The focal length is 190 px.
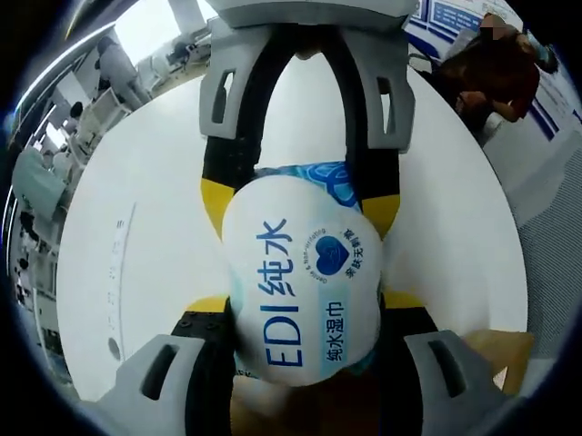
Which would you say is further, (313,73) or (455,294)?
(313,73)

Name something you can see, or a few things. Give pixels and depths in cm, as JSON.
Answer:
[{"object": "white round counter", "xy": [145, 182], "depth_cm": 24.0}]

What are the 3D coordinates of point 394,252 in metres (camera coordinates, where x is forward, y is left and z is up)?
(0.155, -0.085, -0.037)

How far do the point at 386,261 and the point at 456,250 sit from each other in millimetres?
83

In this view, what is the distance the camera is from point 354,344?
7.0 cm

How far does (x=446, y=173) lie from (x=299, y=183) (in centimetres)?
20.2

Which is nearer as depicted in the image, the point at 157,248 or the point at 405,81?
the point at 405,81

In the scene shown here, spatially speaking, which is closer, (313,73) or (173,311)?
(173,311)

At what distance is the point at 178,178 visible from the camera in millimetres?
228

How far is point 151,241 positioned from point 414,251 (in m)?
0.297

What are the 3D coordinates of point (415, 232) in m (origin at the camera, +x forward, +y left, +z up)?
(0.160, -0.110, -0.020)

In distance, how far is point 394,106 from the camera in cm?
7.0

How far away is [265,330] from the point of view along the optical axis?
0.076 m

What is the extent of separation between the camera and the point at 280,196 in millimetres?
90

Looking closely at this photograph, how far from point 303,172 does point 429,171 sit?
6.90 inches

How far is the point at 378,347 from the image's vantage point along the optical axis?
2.70 inches

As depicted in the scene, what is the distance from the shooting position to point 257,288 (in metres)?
0.082

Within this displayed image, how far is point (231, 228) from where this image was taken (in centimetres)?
9.2
